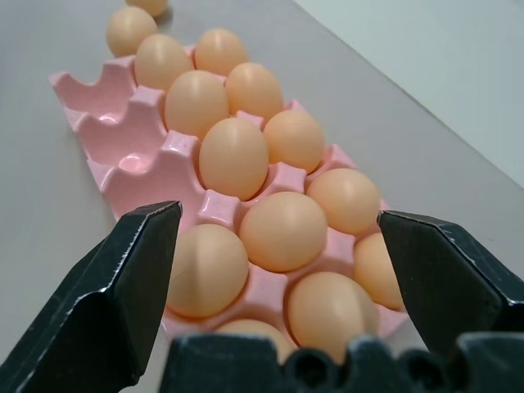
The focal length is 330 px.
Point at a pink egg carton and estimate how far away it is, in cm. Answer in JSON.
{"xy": [126, 155], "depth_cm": 19.9}
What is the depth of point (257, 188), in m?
0.18
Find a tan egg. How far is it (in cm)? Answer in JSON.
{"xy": [208, 278], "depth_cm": 12.9}
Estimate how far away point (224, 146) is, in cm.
16.8
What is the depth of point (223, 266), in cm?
13.1
